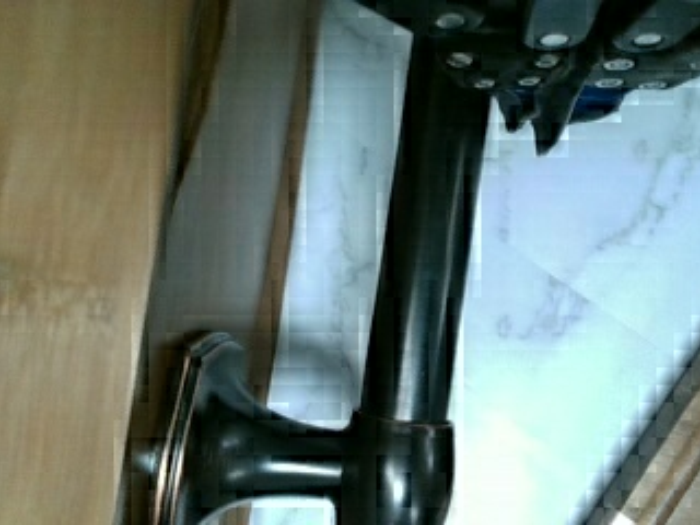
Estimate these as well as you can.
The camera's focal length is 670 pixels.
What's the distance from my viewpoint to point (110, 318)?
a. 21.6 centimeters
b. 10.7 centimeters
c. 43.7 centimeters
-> b
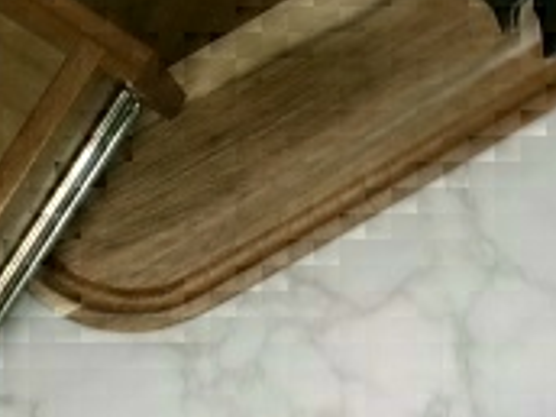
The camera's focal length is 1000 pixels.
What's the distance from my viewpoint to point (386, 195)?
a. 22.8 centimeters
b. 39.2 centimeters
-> b
